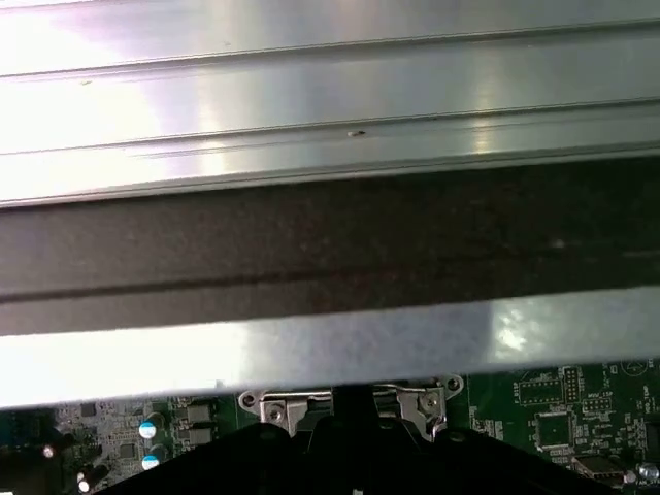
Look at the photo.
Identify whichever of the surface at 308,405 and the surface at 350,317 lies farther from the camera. The surface at 308,405 is farther.
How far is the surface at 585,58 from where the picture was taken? Somewhere near 202 millimeters.
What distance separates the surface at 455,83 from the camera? Depth: 205 millimeters.
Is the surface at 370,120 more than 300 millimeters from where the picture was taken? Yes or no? no
